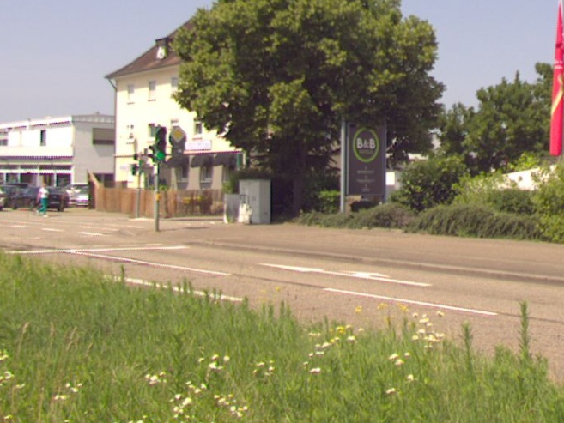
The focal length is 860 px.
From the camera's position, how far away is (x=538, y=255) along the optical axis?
17.4 metres

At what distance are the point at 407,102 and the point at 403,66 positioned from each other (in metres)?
1.17

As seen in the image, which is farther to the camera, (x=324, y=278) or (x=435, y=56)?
(x=435, y=56)

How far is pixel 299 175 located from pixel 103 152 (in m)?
46.4

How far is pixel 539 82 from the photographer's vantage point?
51.0m

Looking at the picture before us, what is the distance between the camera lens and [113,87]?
67.1 metres

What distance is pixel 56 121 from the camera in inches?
2982

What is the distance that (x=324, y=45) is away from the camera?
27.2m

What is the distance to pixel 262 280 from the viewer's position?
14.5 m

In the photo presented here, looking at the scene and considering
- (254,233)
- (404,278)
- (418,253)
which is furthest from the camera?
(254,233)

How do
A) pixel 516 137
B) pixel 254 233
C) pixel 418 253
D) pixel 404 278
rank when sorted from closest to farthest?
pixel 404 278, pixel 418 253, pixel 254 233, pixel 516 137

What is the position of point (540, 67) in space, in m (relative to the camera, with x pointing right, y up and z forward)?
(16.15, 8.74, 51.58)

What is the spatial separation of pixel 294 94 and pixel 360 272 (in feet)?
41.9

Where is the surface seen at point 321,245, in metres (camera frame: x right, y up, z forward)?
(1.00, -0.80, 21.23)

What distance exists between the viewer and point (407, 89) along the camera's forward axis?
92.1 feet

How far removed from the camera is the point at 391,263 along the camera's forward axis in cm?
1697

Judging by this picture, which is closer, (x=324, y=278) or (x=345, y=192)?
(x=324, y=278)

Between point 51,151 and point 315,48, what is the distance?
49.1m

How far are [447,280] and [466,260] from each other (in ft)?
8.84

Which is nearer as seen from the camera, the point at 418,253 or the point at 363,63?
the point at 418,253

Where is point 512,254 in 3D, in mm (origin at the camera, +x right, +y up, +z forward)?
(4857, -908, 17634)

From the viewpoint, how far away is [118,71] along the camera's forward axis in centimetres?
6692

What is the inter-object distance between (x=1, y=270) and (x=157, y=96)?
51947 millimetres
